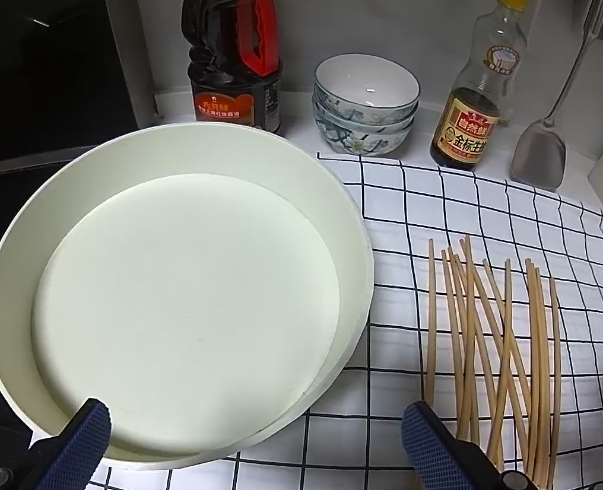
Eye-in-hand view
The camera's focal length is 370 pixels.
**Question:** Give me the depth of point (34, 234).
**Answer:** 260 millimetres.

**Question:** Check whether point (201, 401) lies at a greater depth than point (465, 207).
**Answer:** No.

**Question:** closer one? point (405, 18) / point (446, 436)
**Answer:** Point (446, 436).

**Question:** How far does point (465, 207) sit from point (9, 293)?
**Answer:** 458 millimetres.

